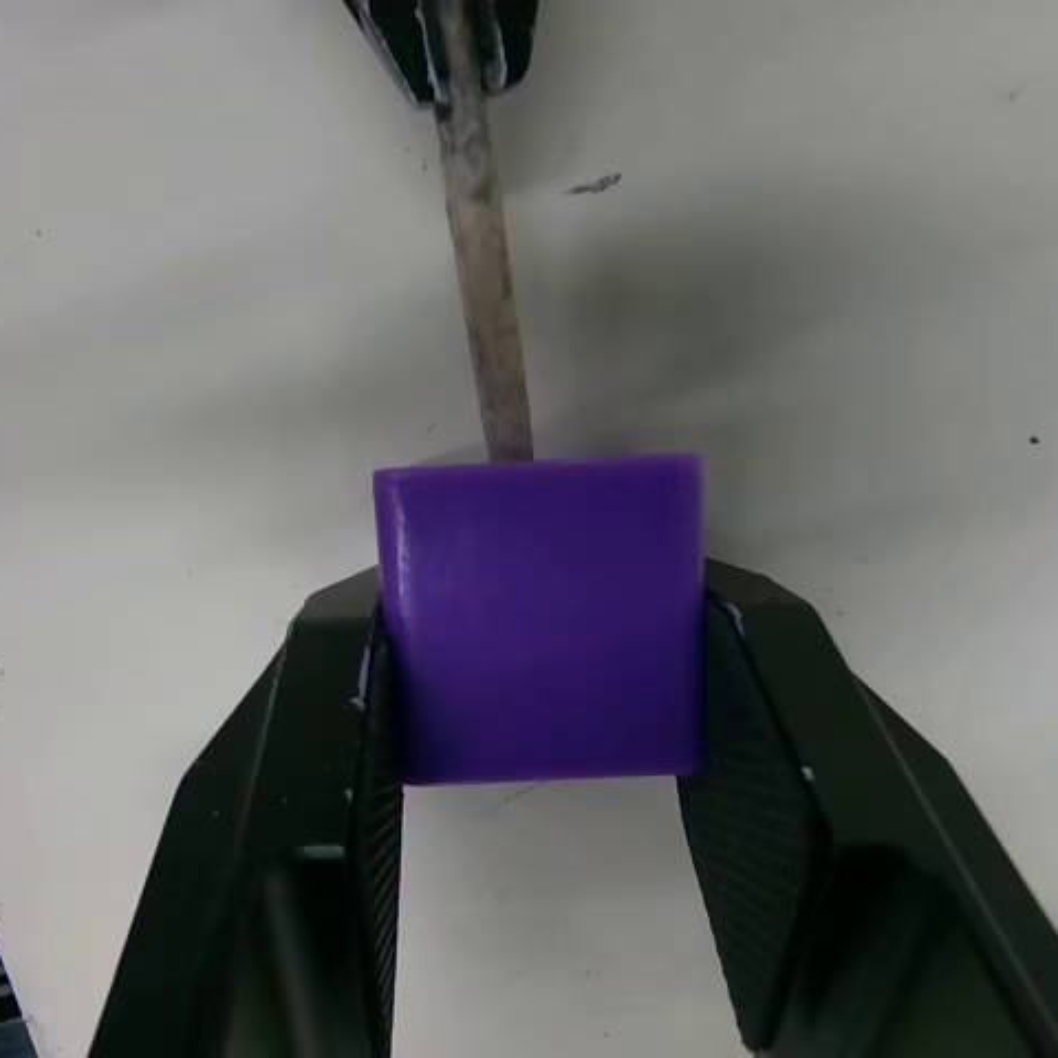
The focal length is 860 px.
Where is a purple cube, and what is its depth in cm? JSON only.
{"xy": [538, 616], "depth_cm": 7.5}
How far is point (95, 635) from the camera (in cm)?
10.4
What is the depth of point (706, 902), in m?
0.082
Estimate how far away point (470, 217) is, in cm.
8.0
